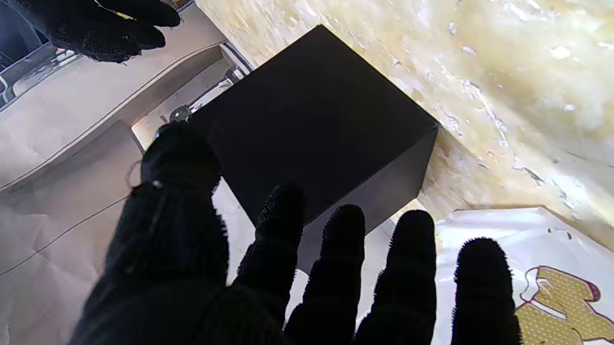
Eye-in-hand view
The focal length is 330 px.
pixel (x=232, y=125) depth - 26.8 cm
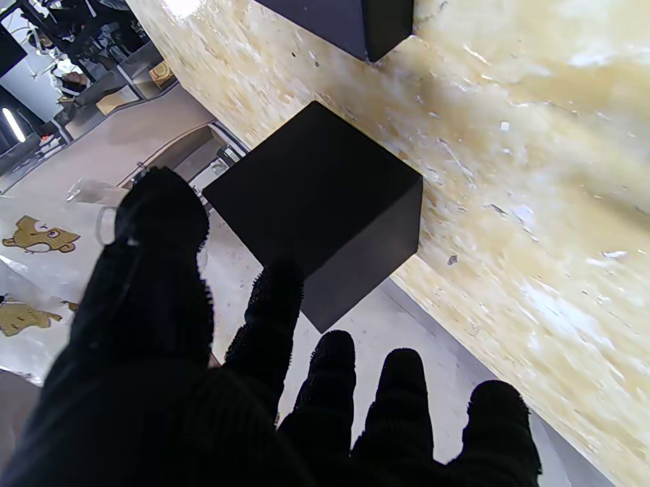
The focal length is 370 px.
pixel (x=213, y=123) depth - 97.3 cm
